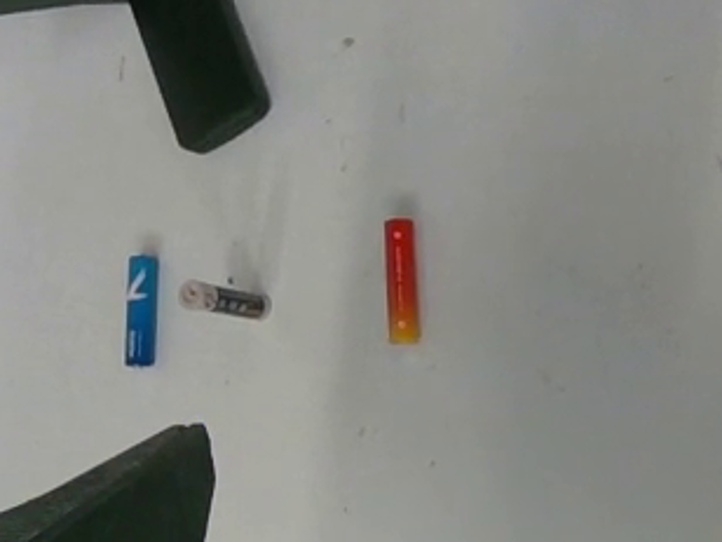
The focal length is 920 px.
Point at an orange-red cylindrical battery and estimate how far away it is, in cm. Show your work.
Location: (404, 315)
Edge pixels: (400, 219), (405, 343)
Apparent size = √((405 - 400)² + (343 - 219)²) = 124 px
Actual size ≈ 4.3 cm
Distance = focal length · actual size / apparent size = 920 · 4.3 / 124 = 31.9 cm
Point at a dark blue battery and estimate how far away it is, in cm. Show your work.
Location: (144, 278)
Edge pixels: (139, 367), (143, 257)
Apparent size = √((143 - 139)² + (367 - 257)²) = 110 px
Actual size ≈ 4.3 cm
Distance = focal length · actual size / apparent size = 920 · 4.3 / 110 = 36.0 cm
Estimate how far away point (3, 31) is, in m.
0.40
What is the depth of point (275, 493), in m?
0.34
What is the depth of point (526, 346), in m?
0.31
